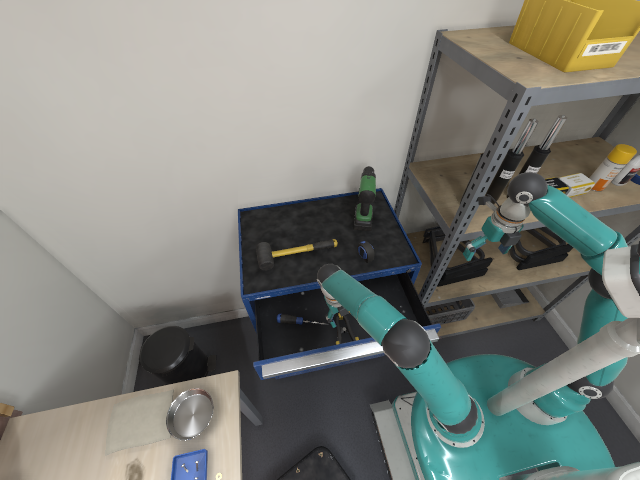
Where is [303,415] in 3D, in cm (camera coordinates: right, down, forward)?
(-9.2, 97.5, 166.4)

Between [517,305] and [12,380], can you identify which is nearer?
[12,380]

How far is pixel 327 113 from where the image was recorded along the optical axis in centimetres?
109.9

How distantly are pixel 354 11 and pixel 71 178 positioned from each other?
3.669 feet

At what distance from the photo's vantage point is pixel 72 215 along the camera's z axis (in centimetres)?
120.3

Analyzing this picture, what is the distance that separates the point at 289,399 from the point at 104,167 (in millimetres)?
1466

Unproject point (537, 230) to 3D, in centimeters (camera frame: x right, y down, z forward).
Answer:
(125.8, -5.5, 173.2)

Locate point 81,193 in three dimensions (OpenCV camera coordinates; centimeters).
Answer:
(-90.7, -17.7, 113.9)

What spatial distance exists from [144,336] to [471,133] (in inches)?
87.60

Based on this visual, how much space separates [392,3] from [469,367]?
1.170 meters

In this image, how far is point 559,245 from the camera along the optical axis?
1522 mm

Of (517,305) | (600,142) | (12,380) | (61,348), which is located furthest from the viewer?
(517,305)

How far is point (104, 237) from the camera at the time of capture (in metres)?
1.319

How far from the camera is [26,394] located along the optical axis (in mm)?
1104

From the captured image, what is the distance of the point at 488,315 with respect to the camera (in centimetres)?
192.9

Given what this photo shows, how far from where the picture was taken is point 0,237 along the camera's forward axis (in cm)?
110.4

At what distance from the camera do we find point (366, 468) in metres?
1.507

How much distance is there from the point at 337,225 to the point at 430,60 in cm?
68.1

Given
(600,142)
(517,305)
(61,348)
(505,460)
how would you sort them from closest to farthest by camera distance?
1. (505,460)
2. (61,348)
3. (600,142)
4. (517,305)

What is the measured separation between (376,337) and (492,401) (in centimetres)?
56.9

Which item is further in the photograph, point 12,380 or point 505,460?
point 12,380

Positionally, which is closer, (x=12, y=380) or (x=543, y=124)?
(x=12, y=380)

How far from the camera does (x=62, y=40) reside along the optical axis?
798mm
